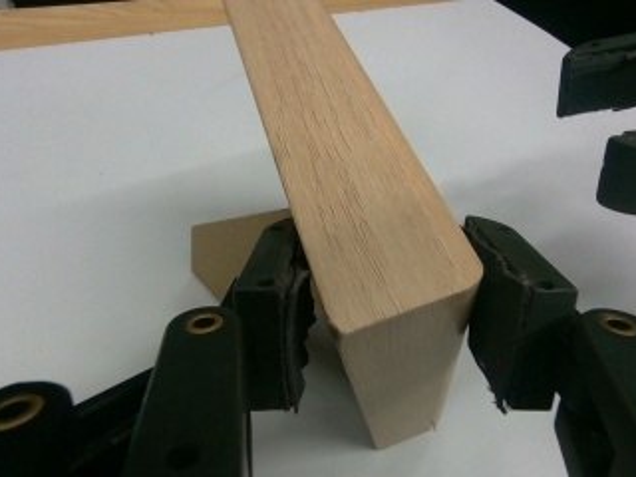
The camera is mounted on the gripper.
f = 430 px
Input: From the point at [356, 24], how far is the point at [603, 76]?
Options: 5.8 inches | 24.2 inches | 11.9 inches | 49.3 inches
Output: 11.9 inches
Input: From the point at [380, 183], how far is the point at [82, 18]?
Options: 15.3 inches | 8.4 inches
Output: 15.3 inches
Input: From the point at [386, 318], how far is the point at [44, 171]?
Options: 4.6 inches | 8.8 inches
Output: 8.8 inches
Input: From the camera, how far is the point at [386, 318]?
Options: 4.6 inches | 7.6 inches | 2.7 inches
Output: 2.7 inches
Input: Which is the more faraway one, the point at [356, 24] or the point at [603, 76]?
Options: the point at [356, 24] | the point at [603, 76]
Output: the point at [356, 24]
